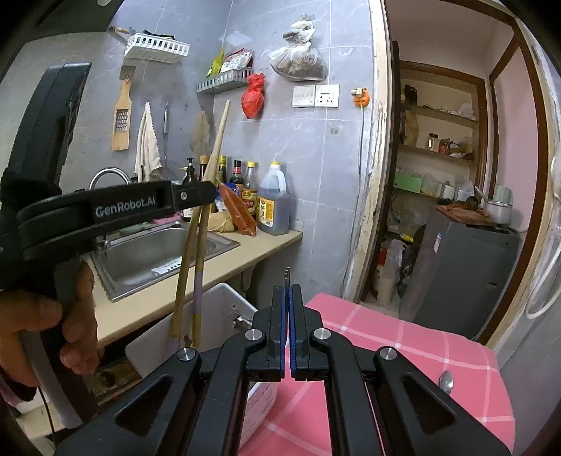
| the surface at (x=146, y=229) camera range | 710 millimetres |
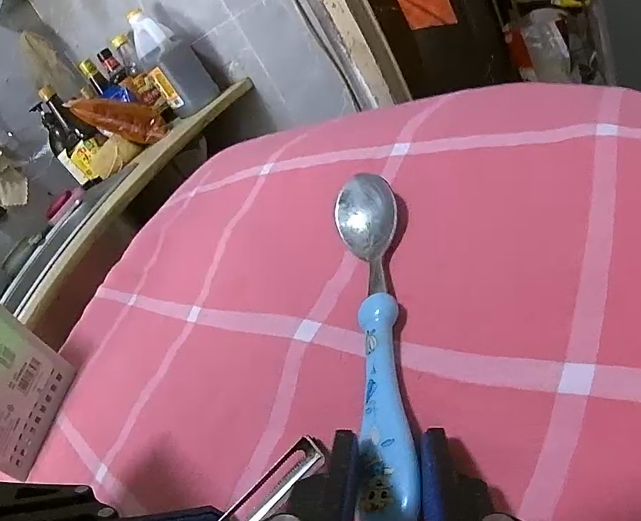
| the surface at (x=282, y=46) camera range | 666 millimetres |
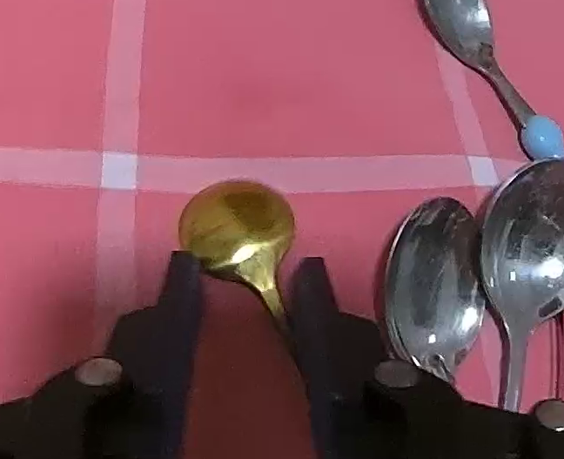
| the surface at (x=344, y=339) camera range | 95 millimetres |
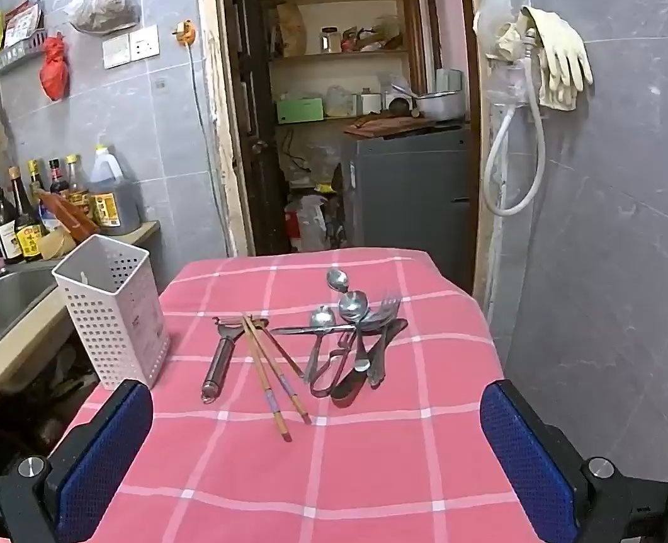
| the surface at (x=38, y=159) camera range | 915 millimetres |
